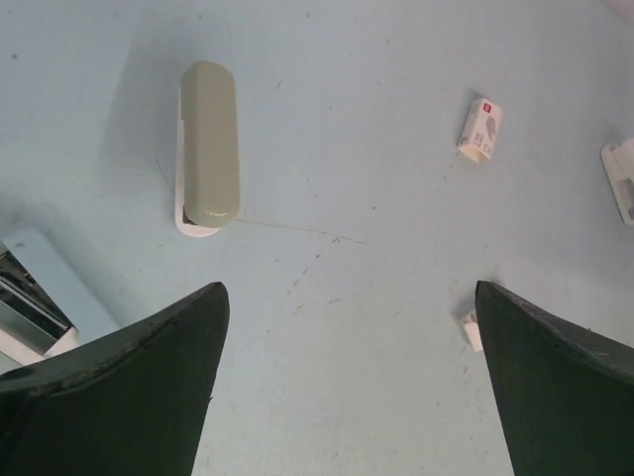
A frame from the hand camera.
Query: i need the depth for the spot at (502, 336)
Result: About 118 mm.
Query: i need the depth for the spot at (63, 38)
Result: About 276 mm.
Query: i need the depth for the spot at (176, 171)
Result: About 294 mm.
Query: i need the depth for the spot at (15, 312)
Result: About 233 mm.
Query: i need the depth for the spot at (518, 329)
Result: About 106 mm.
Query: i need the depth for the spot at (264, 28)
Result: About 330 mm.
